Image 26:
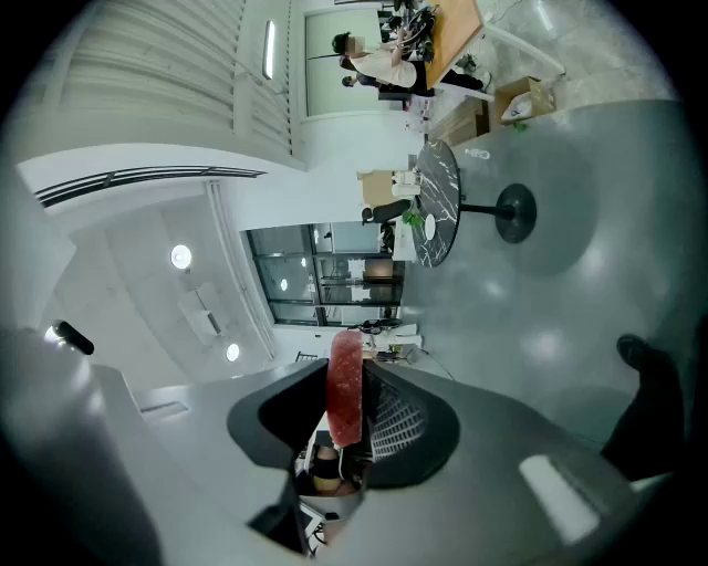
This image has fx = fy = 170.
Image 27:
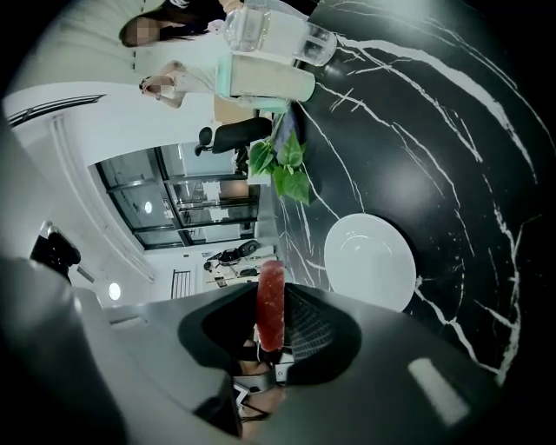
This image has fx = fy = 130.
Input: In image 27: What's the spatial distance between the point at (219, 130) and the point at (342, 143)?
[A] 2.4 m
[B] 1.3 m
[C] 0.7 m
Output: [B] 1.3 m
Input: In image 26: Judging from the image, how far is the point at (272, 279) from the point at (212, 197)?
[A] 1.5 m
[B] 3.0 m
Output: [B] 3.0 m
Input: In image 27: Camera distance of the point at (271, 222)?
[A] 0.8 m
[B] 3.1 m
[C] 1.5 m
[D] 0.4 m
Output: [B] 3.1 m
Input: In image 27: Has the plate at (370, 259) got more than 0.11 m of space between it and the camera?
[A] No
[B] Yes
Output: [B] Yes
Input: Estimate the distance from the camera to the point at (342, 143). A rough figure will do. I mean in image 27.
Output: 0.2 m.
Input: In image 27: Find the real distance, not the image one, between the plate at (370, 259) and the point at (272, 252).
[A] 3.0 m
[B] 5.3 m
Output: [A] 3.0 m
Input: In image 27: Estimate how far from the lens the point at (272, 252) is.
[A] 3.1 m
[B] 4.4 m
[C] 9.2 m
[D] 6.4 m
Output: [A] 3.1 m
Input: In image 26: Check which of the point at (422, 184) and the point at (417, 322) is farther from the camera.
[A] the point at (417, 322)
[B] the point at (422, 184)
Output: [A] the point at (417, 322)
